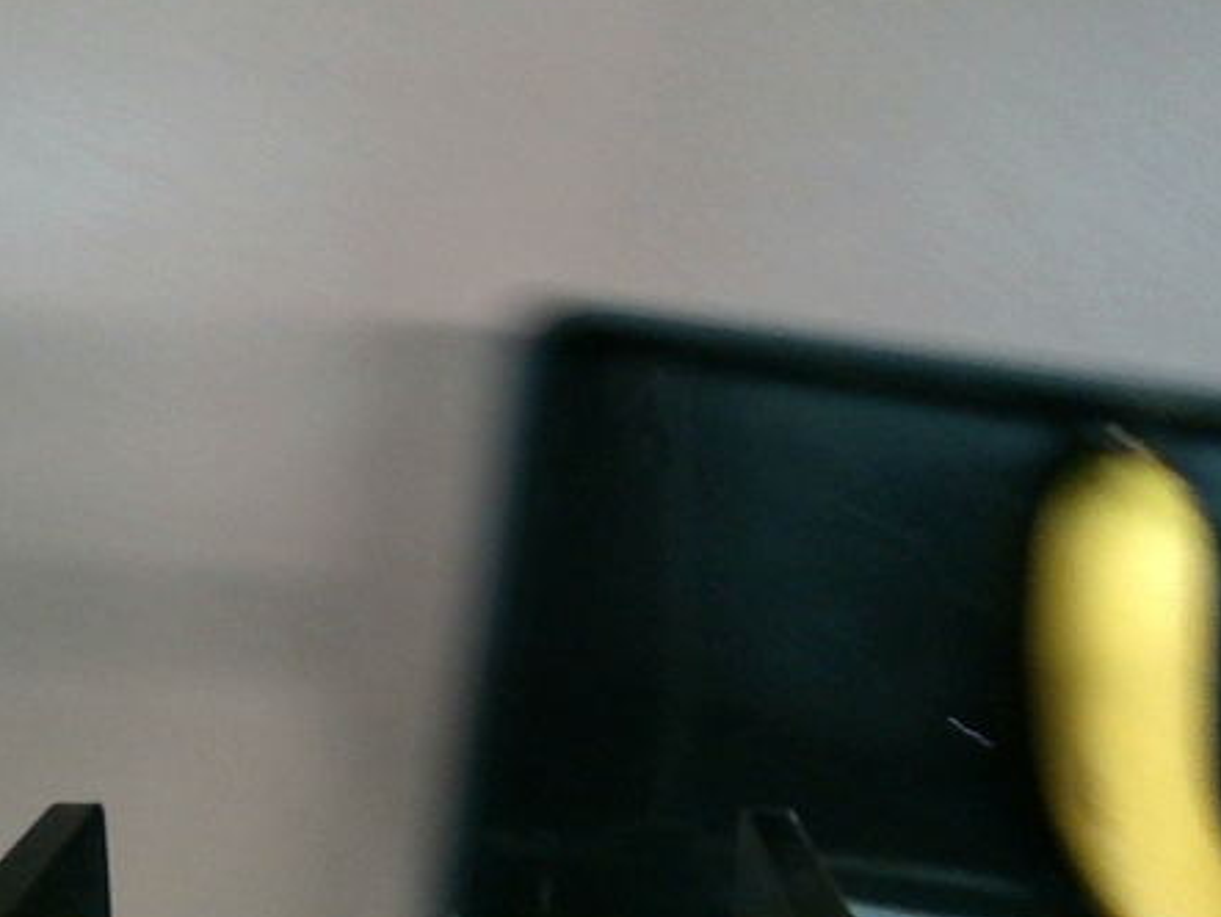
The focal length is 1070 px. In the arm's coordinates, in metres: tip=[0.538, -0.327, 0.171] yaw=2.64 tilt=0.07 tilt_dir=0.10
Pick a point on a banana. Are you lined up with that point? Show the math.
Banana: at (1122, 586)
Going straight down, the gripper lands at: (490, 587)
Error right in the picture ≈ 0.175 m
Error up in the picture ≈ 0.009 m
Picture right, in the arm's axes = (cos(yaw), sin(yaw)) = (cos(2.64), sin(2.64)) = (-0.877, 0.481)
Picture up, in the arm's axes = (-sin(yaw), cos(yaw)) = (-0.481, -0.877)
Move = error right × picture right + error up × picture up = 0.175 × (-0.877, 0.481) + 0.009 × (-0.481, -0.877) = (-0.158, 0.076) m
Target = tip + move = (0.538, -0.327) + (-0.158, 0.076) = (0.380, -0.251) m
Distance to move = √((-0.158)² + 0.076²) = 0.175 m
Lined up (within 0.02 m)? 0.175 ≥ 0.02, so no
